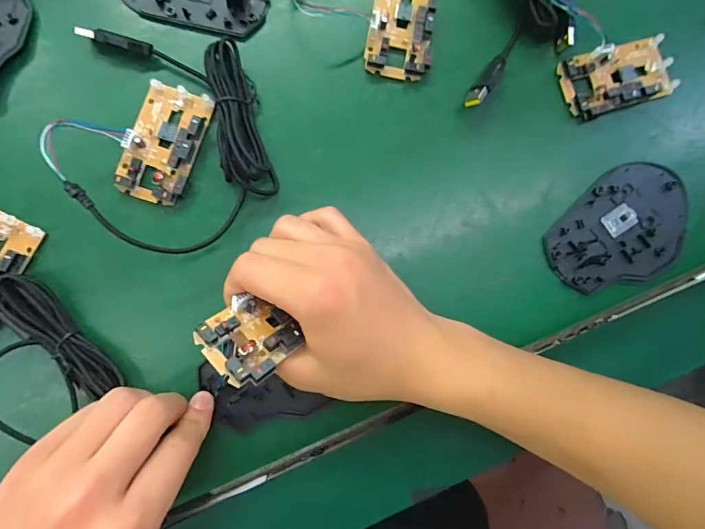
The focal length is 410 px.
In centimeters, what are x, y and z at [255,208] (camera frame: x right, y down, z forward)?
(-6.5, -3.7, 27.3)

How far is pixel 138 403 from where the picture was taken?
8.25 inches

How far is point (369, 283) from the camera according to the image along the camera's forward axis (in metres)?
0.219

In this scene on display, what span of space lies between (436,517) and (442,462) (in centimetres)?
18.5

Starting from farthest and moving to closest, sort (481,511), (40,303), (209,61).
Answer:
(481,511)
(209,61)
(40,303)

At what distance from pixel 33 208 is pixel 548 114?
1.188 ft

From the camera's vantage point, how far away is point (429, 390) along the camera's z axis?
0.219 metres

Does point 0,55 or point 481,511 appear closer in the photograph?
point 0,55

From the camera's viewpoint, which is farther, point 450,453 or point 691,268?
point 691,268

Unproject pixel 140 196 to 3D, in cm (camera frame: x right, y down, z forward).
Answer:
(-14.0, -4.5, 26.9)

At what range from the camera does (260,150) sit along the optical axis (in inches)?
10.57

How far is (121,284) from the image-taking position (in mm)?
268

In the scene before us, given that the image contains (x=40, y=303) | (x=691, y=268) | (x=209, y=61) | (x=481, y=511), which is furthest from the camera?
(x=481, y=511)

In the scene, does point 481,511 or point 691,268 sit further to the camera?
point 481,511

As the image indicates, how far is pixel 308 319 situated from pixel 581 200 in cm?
21.5

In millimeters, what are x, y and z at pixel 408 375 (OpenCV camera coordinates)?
(30, 59, 217)

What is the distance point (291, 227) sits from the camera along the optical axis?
243 mm

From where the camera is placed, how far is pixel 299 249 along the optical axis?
22.0 centimetres

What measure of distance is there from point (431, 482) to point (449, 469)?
1.4 cm

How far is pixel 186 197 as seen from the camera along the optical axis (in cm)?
27.5

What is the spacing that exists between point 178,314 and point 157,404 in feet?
0.223

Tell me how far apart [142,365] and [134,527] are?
4.11 inches

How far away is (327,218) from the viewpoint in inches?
10.20
